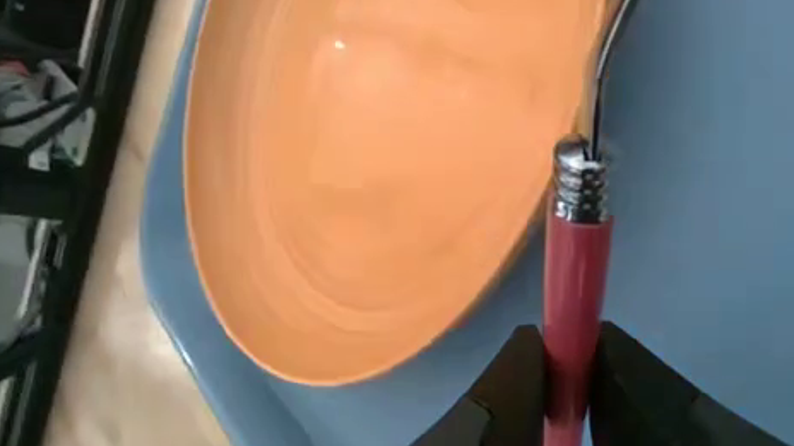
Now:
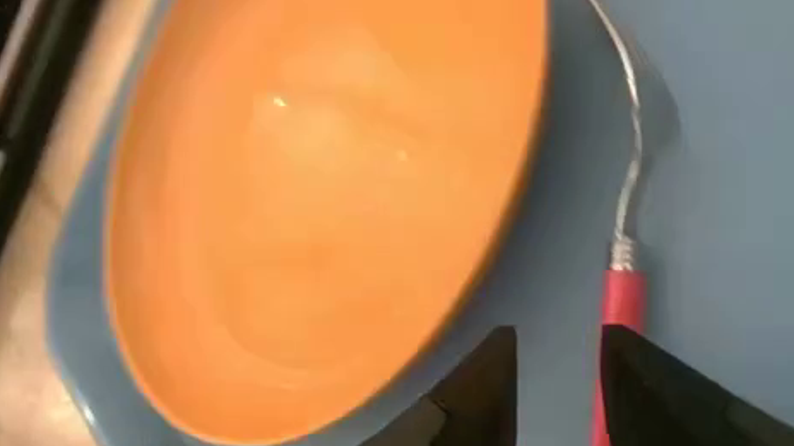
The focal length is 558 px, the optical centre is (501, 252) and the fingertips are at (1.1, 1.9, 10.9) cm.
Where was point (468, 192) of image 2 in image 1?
[527, 128]
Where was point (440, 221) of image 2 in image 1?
[500, 160]
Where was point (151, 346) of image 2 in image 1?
[232, 290]
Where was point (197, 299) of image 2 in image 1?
[271, 244]
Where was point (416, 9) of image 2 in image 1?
out of view
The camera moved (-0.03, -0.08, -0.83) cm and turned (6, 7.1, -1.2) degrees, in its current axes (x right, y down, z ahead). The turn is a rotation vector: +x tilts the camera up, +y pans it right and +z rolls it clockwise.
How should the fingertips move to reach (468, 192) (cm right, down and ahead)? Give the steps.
In image 1: (527, 128)
Lens distortion: small
Corrected for the turn = (527, 128) rotated by (-6, -7.1, 1.2) degrees = (460, 188)
Disparity in x = 460 - 468 = -8 px, too small to triangulate
Depth by eye: about 17.8 cm
Right of the camera = (x - centre x) * depth / focal length = (468 - 501) * 17.8 / 558 = -1.1 cm
Down from the camera = (y - centre y) * depth / focal length = (192 - 252) * 17.8 / 558 = -1.9 cm
Offset = (right, down, depth) - fingertips = (-1.1, -1.9, 17.8) - (1.1, 1.9, 10.9) = (-2.2, -3.8, 6.9) cm
Would closing now pinch that exact spot? no
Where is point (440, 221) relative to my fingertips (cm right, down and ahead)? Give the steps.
In image 1: (500, 160)
Lens distortion: small
Corrected for the turn = (500, 160) rotated by (-6, -7.1, 1.2) degrees = (432, 218)
Disparity in x = 432 - 440 = -8 px, too small to triangulate
Depth by eye: about 18.4 cm
Right of the camera = (x - centre x) * depth / focal length = (440 - 501) * 18.4 / 558 = -2.0 cm
Down from the camera = (y - centre y) * depth / focal length = (221 - 252) * 18.4 / 558 = -1.0 cm
Offset = (right, down, depth) - fingertips = (-2.0, -1.0, 18.4) - (1.1, 1.9, 10.9) = (-3.1, -2.9, 7.5) cm
Would closing now pinch that exact spot? no
